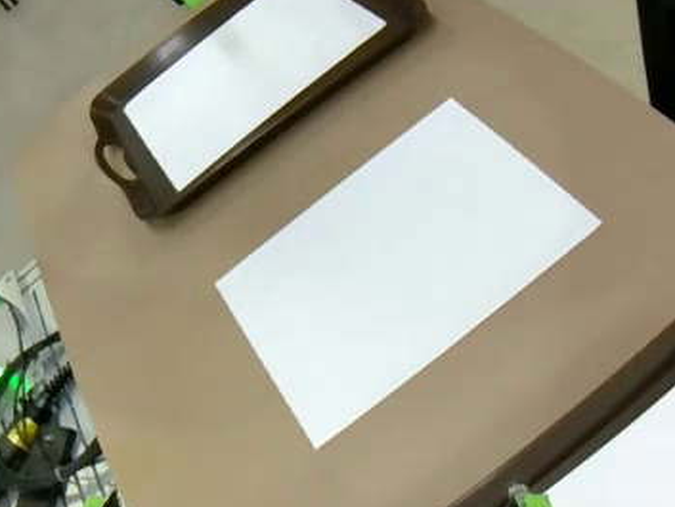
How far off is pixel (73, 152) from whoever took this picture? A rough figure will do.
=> Roughly 89 cm from the viewpoint.
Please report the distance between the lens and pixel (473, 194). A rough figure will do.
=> The camera is 60 cm from pixel (473, 194).
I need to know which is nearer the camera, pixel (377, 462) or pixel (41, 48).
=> Pixel (377, 462) is the nearer one.
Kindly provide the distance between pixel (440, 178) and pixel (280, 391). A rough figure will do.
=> Roughly 24 cm.
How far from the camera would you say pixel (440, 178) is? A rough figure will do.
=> About 62 cm.
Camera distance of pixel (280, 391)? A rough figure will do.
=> It's 58 cm away.
